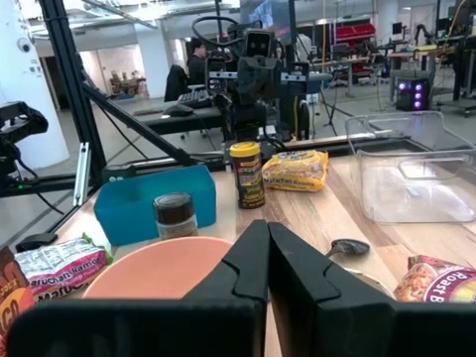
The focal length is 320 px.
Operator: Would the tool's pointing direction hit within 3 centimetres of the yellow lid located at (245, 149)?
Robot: no
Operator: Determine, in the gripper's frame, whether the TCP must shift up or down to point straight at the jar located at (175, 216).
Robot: down
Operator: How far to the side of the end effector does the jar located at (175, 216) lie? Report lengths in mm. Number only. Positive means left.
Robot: 79
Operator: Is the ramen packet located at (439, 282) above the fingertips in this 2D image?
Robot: no
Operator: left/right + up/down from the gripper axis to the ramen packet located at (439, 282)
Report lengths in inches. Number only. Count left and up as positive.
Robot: (-6.1, -4.6)
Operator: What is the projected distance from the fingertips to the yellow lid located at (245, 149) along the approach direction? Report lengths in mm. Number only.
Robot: 410
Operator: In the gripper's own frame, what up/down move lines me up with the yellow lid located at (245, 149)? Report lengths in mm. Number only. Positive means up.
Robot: -80
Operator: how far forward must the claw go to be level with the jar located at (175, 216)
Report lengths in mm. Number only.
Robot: 217
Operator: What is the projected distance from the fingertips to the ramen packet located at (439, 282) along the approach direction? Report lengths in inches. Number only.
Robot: 4.9
